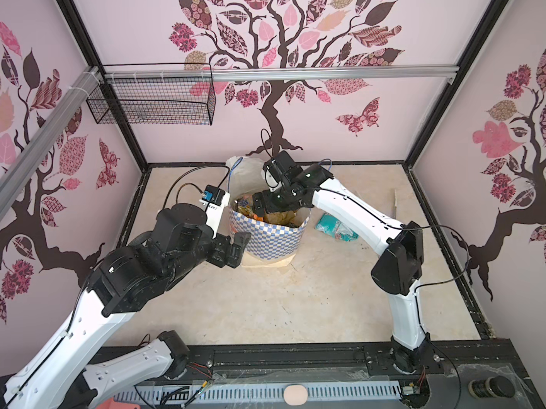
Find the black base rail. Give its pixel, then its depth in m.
(440, 380), 0.740 m
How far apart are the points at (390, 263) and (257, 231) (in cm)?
36.0
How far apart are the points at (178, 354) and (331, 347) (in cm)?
41.7
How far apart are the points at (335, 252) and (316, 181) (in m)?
0.443
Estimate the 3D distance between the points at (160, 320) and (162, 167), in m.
0.665
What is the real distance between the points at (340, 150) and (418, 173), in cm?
36.4
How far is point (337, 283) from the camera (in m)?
0.907
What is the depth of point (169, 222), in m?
0.397
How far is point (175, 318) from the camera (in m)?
0.838
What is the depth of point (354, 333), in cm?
80.9
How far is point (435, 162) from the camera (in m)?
1.169
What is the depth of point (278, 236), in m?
0.760
